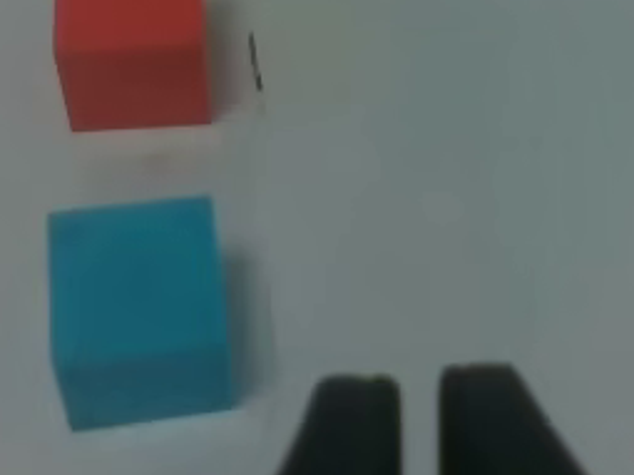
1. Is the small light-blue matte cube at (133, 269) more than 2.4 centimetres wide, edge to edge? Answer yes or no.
Yes
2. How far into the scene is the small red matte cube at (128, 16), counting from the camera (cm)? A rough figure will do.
Roughly 39 centimetres
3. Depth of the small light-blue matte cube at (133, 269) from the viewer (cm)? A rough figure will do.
Roughly 35 centimetres
